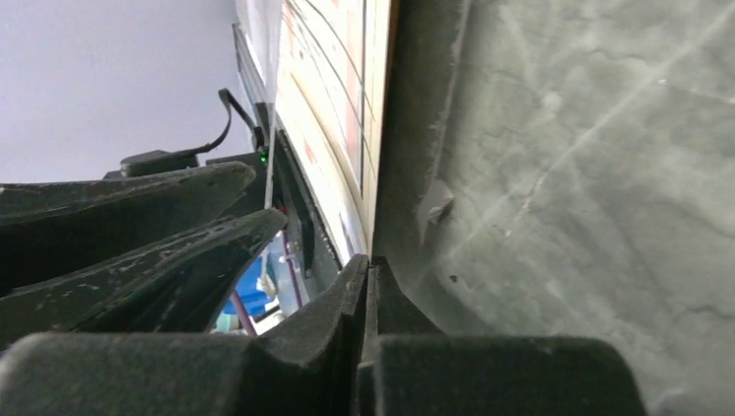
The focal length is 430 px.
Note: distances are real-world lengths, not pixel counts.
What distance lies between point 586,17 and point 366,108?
0.306 feet

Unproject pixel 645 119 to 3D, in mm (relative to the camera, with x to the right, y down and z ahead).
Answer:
(40, -13, 60)

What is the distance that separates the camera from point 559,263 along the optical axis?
8.3 cm

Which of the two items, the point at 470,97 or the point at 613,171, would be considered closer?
the point at 613,171

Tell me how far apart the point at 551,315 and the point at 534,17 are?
5.9cm

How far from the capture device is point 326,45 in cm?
18.1

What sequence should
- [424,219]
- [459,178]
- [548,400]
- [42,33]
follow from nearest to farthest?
[548,400] < [459,178] < [424,219] < [42,33]

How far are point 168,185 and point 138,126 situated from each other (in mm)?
558

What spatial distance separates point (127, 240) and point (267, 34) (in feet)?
0.719

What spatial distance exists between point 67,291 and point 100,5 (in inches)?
21.38

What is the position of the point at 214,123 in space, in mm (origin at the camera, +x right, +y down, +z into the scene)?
(-238, -131, 675)

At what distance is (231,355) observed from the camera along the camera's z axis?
0.108 feet

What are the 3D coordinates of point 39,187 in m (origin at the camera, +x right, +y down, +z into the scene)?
(-0.103, -0.006, 0.137)

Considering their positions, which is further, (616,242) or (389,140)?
(389,140)

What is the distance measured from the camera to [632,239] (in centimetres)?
6.6

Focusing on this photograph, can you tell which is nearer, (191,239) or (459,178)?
(459,178)

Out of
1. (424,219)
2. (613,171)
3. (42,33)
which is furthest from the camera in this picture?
(42,33)

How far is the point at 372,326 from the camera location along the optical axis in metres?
0.083

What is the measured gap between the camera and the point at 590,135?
6.9cm

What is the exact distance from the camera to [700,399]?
60 millimetres

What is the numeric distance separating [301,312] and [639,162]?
0.069 m

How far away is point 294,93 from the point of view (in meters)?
0.275

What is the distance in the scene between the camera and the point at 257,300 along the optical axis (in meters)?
0.920
